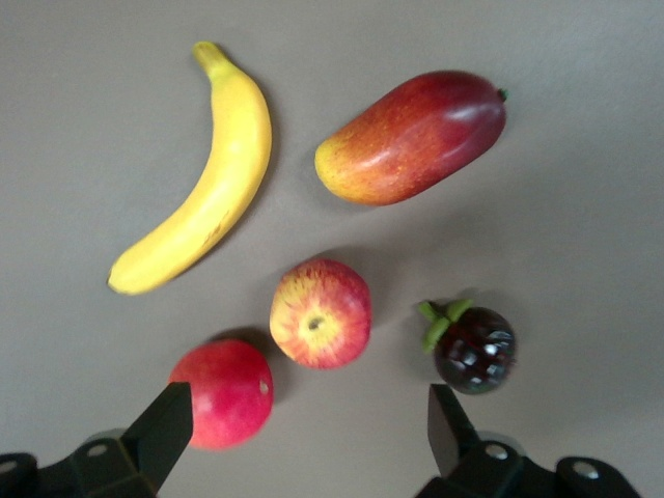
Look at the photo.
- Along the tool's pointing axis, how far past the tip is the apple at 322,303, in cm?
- About 9.2cm along the axis.
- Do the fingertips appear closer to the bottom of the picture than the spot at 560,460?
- No.
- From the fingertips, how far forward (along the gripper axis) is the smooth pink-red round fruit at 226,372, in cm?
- Close to 11.0cm.
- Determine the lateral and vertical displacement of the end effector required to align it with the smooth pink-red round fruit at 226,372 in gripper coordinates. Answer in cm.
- Shift 6.5cm left and 3.0cm down.
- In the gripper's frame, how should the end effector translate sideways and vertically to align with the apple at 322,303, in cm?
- It's 0.2cm right and 2.3cm up.
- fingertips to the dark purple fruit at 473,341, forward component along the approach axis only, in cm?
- Something like 10.3cm.
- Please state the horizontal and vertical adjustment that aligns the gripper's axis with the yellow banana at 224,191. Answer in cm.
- Go 6.3cm left and 9.4cm up.
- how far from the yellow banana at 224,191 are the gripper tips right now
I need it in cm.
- 15.8cm, roughly.
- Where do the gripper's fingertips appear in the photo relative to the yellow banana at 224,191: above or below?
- The gripper's fingertips appear below the yellow banana at 224,191 in the photo.
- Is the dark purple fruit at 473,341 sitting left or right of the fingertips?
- Confirmed: right.
